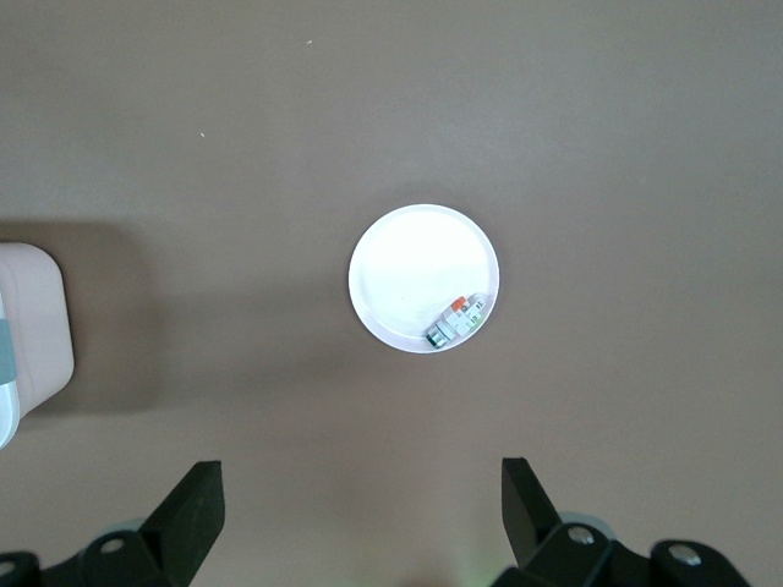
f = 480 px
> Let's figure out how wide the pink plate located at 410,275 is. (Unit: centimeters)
Just about 18.7 cm.
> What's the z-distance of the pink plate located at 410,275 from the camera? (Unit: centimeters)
About 59.8 cm from the camera.
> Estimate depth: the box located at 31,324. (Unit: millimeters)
Its depth is about 521 mm.
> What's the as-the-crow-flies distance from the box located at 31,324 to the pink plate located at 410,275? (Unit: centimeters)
Straight line: 43.5 cm.
